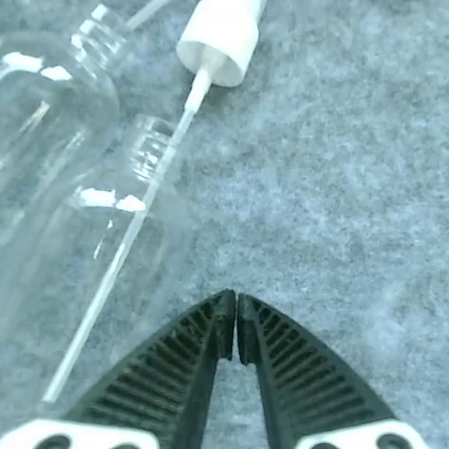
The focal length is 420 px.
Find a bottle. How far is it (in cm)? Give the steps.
Position in the image: (108, 236)
Opposite edges: (19, 233), (119, 339)
Apparent size = √((119 - 19)² + (339 - 233)²) = 146 px
Actual size ≈ 4.8 cm
Depth = focal length · actual size / apparent size = 420 · 4.8 / 146 = 13.8 cm
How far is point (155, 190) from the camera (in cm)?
14.0
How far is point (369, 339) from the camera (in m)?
0.132
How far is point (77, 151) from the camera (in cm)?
14.3
